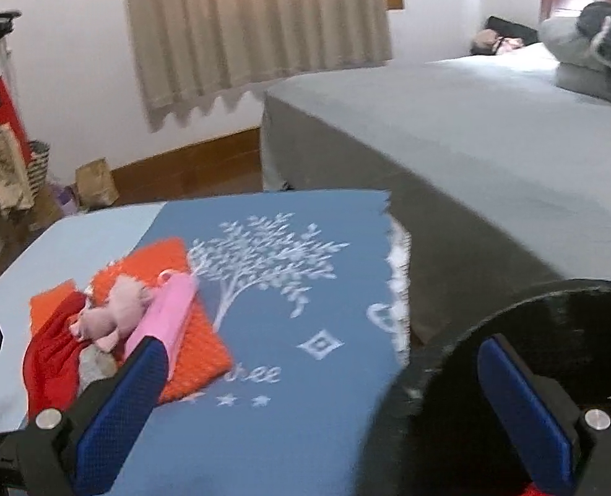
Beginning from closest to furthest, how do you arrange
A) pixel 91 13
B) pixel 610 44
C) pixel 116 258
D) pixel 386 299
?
1. pixel 386 299
2. pixel 116 258
3. pixel 610 44
4. pixel 91 13

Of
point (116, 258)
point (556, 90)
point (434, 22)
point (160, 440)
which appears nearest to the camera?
point (160, 440)

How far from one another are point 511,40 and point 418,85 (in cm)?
155.8

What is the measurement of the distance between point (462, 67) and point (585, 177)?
1.315 metres

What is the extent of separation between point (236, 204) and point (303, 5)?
1881 millimetres

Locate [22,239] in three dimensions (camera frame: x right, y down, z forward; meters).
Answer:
(-1.258, -0.025, 1.339)

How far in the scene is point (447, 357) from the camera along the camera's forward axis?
23.5 cm

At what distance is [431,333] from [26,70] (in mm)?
2338

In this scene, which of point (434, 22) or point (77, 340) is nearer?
point (77, 340)

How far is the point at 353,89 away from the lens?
1.266 metres

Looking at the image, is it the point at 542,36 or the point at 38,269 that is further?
the point at 542,36

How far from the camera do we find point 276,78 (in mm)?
2047

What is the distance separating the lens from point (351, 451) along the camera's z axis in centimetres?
21.1

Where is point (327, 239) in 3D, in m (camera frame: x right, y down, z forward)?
(0.024, -0.010, 0.418)

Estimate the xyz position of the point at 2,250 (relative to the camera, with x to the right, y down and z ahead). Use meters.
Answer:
(-1.481, 0.028, 1.414)

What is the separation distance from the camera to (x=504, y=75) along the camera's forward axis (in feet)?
4.541

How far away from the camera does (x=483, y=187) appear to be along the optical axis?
1.907 feet

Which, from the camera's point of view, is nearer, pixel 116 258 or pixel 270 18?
pixel 116 258

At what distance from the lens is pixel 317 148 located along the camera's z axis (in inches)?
47.74

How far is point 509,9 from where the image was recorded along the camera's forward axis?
2.209 meters

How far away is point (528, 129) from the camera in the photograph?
75.2 cm

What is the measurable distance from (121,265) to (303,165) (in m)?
1.140

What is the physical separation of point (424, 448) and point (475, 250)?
0.435m
